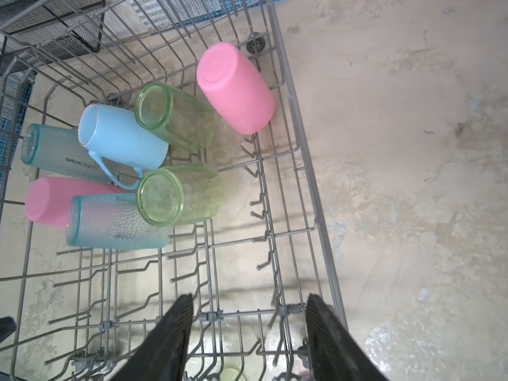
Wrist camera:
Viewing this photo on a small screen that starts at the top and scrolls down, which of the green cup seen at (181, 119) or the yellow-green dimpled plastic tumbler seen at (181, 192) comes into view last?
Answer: the yellow-green dimpled plastic tumbler
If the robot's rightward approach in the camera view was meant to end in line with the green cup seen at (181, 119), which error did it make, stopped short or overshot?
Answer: overshot
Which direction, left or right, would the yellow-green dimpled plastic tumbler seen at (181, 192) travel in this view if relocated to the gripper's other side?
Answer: right
